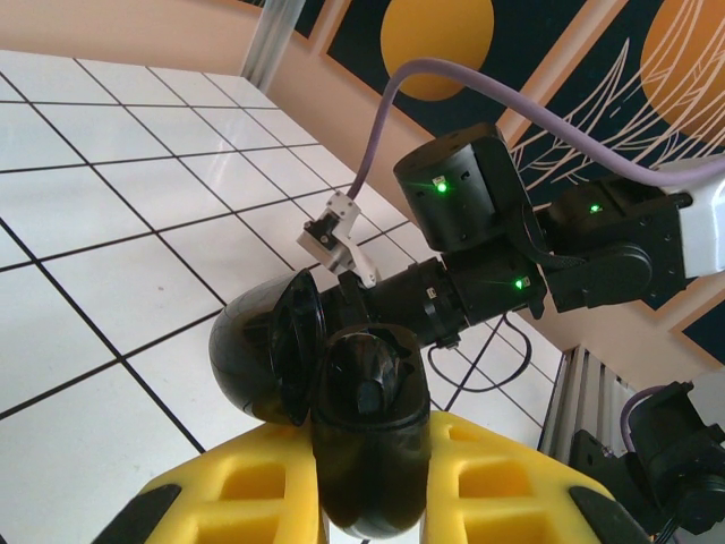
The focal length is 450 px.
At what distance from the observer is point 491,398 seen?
48.0cm

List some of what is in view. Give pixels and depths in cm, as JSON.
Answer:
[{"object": "lid", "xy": [263, 360], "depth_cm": 6.9}, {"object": "case", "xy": [365, 431], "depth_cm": 6.6}]

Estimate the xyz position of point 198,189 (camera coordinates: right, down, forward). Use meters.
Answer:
(-0.174, -0.091, 0.481)

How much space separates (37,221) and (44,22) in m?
0.314

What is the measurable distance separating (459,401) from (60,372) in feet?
1.121

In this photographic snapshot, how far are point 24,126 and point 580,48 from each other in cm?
65.3

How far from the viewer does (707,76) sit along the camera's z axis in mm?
538

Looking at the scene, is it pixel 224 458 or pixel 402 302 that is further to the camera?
pixel 402 302

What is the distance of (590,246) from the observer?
260 millimetres

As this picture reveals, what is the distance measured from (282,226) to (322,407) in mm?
456

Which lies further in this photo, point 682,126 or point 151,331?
point 682,126

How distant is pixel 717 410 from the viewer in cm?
34.0

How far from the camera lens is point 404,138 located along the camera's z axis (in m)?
0.742

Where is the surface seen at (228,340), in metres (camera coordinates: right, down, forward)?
(-0.022, 0.011, 0.074)

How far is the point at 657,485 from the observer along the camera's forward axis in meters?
0.356

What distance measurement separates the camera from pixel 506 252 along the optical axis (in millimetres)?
291

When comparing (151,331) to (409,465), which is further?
(151,331)

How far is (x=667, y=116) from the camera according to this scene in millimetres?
567
